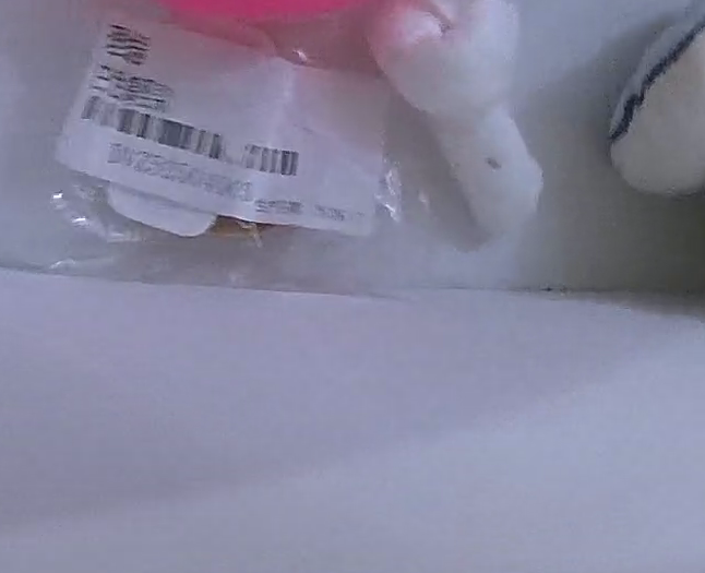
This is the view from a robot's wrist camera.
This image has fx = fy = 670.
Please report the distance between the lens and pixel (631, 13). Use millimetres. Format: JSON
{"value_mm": 143}
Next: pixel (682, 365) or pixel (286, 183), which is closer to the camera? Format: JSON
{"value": "pixel (682, 365)"}
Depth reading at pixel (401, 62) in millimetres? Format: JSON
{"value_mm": 106}
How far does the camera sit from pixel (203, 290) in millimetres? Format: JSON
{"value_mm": 117}
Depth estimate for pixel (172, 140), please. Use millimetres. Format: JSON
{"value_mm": 108}
